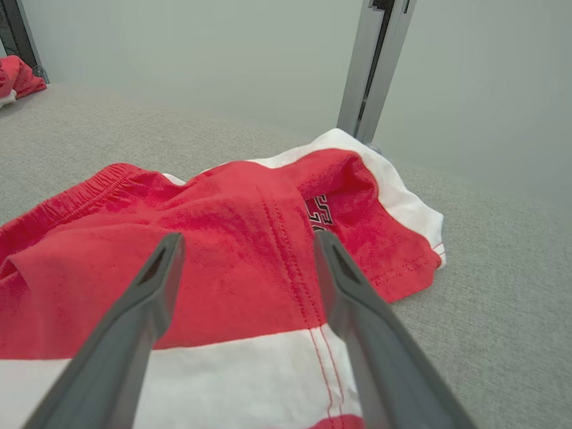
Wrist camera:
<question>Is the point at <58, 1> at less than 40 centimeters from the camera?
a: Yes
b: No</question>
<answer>b</answer>
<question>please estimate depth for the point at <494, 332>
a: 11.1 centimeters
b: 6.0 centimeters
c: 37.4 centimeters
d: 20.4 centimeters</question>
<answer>d</answer>
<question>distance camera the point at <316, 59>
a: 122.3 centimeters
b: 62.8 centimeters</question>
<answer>b</answer>
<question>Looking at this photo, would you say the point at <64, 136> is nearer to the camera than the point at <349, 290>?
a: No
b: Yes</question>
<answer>a</answer>
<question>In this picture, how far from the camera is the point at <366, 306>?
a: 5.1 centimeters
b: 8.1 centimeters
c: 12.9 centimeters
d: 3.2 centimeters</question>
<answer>b</answer>
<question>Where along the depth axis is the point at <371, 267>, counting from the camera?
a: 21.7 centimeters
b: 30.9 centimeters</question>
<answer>a</answer>
